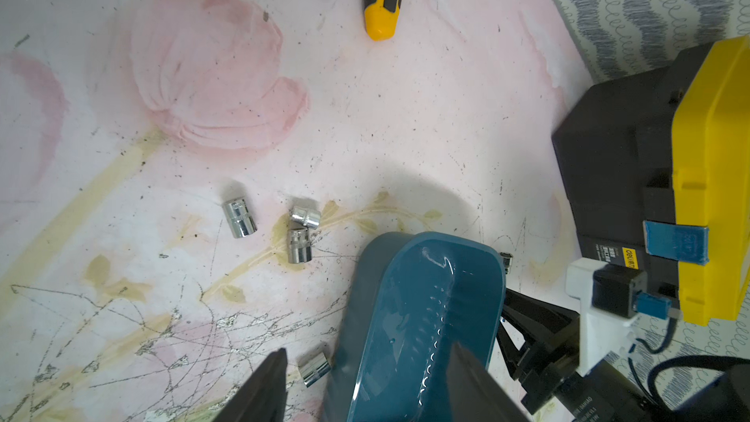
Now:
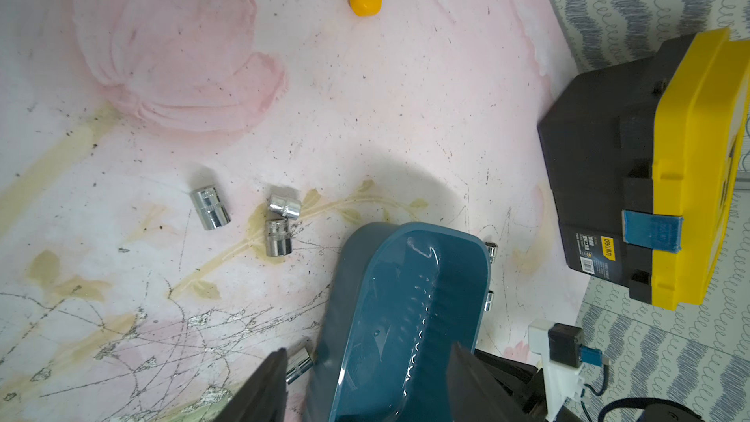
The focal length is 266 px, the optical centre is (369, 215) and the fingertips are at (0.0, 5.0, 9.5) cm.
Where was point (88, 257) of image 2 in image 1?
[134, 262]
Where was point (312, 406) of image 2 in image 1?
[330, 410]
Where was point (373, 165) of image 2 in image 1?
[388, 177]
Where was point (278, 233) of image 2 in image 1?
[300, 241]
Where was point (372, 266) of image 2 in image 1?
[387, 274]
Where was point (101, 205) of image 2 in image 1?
[146, 215]
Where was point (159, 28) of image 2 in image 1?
[200, 60]
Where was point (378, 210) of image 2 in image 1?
[393, 221]
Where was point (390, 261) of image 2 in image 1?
[405, 270]
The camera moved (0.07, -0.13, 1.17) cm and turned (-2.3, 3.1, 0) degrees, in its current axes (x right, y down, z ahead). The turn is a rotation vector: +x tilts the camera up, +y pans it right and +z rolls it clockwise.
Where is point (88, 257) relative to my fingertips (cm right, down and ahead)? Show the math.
Same point in image 1: (134, 262)
Lens distortion: small
Without the rotation = (134, 262) rotated by (2.3, -3.1, 0) degrees = (109, 253)
Shift in x = 109 - 88 = 21 px
Pixels from centre = 109 - 369 = -260 px
Depth = (focal length * move right - pixels from centre * move ahead) / shift = (266 * 0.07 - (-260) * 1.17) / 21 = (18.62 - (-304.2)) / 21 = 322.82 / 21 = 15.4 cm
Right of the camera = (x - centre x) * depth / focal length = (88 - 369) * 15.4 / 266 = -16.3 cm
Down from the camera = (y - centre y) * depth / focal length = (257 - 215) * 15.4 / 266 = 2.4 cm
Offset = (right, down, depth) - fingertips = (-16.3, 2.4, 15.4) - (0.0, 5.0, 9.5) = (-16.3, -2.6, 5.9) cm
Would closing now pinch that exact spot? no
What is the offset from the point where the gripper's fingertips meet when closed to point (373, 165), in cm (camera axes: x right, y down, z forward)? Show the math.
Same point in image 1: (388, 177)
Lens distortion: small
Without the rotation = (388, 177) rotated by (2.3, -3.1, 0) degrees = (374, 166)
Shift in x = 374 - 373 = 1 px, too small to triangulate
Depth by eye: about 25.9 cm
Right of the camera: about 0.4 cm
Down from the camera: about -4.6 cm
Offset = (right, down, depth) - fingertips = (0.4, -4.6, 25.9) - (0.0, 5.0, 9.5) = (0.4, -9.6, 16.4) cm
Would closing now pinch that exact spot? no
